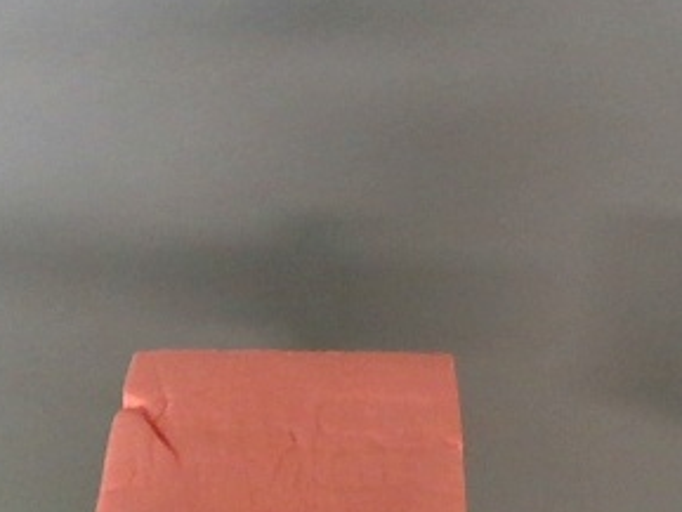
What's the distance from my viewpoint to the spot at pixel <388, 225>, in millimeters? Roughly 292 mm
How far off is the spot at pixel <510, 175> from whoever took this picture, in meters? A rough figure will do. Roughly 0.27 m
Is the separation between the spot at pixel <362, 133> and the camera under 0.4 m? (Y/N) Y
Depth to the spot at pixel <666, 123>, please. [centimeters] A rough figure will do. Roughly 25 cm
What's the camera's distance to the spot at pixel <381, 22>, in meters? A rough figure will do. Roughly 0.27 m
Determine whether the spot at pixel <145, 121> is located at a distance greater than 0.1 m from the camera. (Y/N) Y
